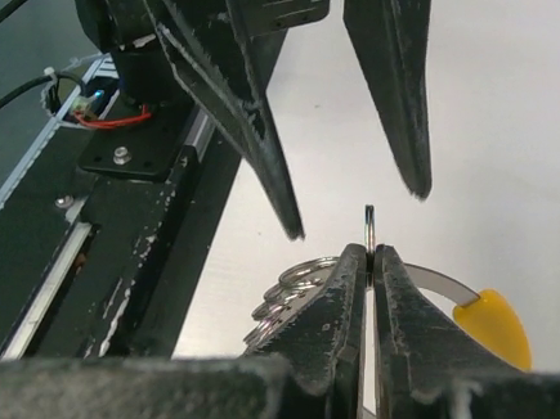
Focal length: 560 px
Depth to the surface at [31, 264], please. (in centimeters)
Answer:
40.7 cm
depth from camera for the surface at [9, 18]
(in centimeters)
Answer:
60.5 cm
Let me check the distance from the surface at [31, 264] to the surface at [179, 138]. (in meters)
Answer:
0.140 m
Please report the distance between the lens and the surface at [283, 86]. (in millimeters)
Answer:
512 mm
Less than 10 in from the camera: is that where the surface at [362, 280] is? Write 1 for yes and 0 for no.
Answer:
1
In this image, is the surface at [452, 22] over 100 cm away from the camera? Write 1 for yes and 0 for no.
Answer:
0
